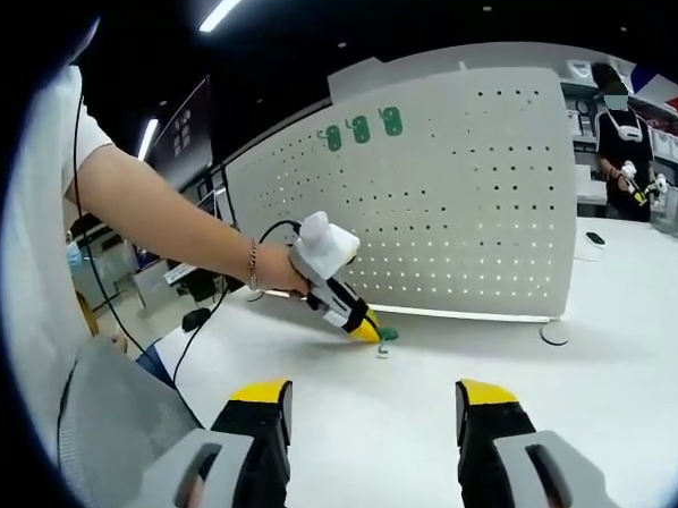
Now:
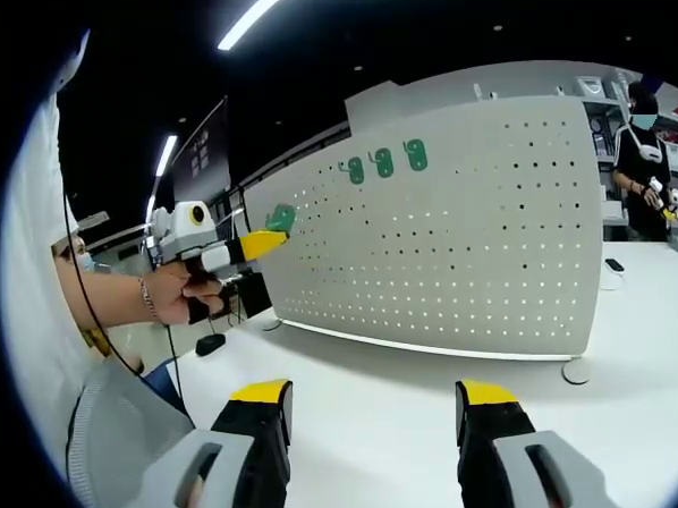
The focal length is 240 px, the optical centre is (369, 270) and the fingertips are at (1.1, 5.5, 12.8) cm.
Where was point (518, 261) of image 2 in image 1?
[493, 222]
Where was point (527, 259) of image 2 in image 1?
[502, 220]
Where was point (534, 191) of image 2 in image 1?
[507, 154]
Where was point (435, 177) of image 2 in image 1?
[411, 141]
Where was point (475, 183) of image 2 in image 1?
[449, 146]
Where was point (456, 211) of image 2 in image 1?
[431, 174]
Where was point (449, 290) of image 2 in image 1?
[425, 250]
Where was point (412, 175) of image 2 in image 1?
[387, 140]
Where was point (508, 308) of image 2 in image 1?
[484, 268]
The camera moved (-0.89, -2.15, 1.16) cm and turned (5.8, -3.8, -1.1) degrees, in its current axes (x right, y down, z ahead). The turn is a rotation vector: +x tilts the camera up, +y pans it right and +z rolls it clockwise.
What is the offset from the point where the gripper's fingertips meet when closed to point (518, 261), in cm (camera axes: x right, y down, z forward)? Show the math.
In image 1: (493, 222)
Lens distortion: too large to triangulate
Depth by eye ~ 27.1 cm
Right of the camera ~ 19.5 cm
Down from the camera ~ -1.2 cm
From the fingertips = (right, down, depth) - fingertips = (19.5, -1.2, 27.1) - (1.1, 5.5, 12.8) = (18.4, -6.7, 14.3) cm
Between the fingers? no
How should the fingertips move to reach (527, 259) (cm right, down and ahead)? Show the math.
In image 1: (502, 220)
Lens distortion: too large to triangulate
Depth by eye ~ 26.3 cm
Right of the camera ~ 20.5 cm
Down from the camera ~ -1.5 cm
From the fingertips = (right, down, depth) - fingertips = (20.5, -1.5, 26.3) - (1.1, 5.5, 12.8) = (19.4, -7.0, 13.5) cm
Between the fingers? no
